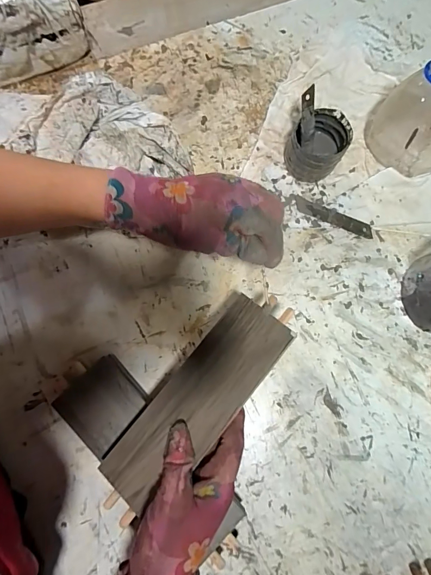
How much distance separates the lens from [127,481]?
313mm

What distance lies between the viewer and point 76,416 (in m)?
0.35

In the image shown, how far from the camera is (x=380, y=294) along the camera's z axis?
0.41 meters

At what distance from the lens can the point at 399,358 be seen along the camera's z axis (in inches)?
15.64

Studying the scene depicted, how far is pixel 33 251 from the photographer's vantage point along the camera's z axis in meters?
0.42

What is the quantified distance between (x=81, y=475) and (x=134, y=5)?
607 millimetres

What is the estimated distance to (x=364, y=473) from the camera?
0.38m

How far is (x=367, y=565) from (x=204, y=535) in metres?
0.21

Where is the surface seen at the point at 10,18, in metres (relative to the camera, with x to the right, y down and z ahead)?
(-0.226, -0.298, 0.395)

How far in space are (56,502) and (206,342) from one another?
22.4cm

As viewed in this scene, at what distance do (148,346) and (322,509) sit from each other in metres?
0.25

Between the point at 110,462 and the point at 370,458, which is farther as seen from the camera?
the point at 370,458

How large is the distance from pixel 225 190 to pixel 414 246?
0.28m

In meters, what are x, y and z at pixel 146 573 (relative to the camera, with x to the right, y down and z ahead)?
(-0.047, 0.199, 0.257)

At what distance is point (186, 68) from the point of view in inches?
18.57

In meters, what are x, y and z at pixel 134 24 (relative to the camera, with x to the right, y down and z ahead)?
(-0.113, -0.370, 0.494)

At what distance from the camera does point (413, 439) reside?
1.251 feet

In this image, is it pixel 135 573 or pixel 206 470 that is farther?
pixel 206 470

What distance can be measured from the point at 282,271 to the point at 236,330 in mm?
119

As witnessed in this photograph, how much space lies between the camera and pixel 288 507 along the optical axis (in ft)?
1.21

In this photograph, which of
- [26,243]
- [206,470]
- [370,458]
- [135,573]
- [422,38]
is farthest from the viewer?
[422,38]

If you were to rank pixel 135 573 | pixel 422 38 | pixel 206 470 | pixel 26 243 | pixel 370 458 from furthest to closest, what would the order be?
pixel 422 38 > pixel 26 243 > pixel 370 458 > pixel 206 470 > pixel 135 573
